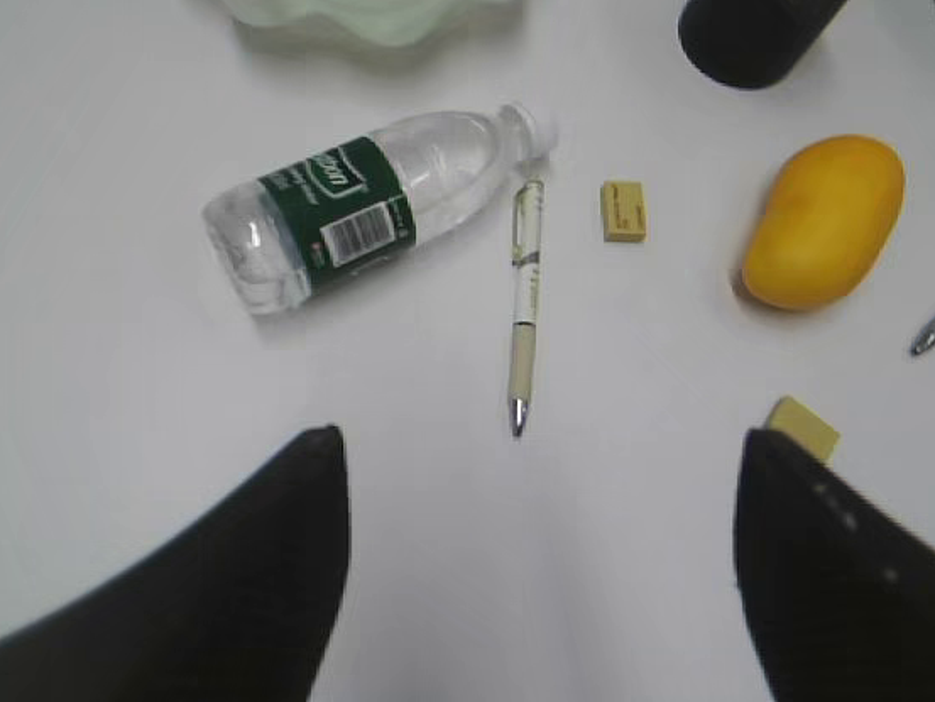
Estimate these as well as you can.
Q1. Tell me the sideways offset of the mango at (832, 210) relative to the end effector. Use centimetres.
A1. Close to 14.9 centimetres right.

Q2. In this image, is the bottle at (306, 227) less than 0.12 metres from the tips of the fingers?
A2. no

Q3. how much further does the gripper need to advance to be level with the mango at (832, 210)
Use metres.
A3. Roughly 0.295 metres.

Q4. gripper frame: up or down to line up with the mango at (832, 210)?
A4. To aim directly at the mango at (832, 210), the end effector must shift, in its own frame, down.

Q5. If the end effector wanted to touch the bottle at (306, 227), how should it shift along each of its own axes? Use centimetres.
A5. You'd move 9.6 centimetres left, 4.0 centimetres down and 23.6 centimetres forward.

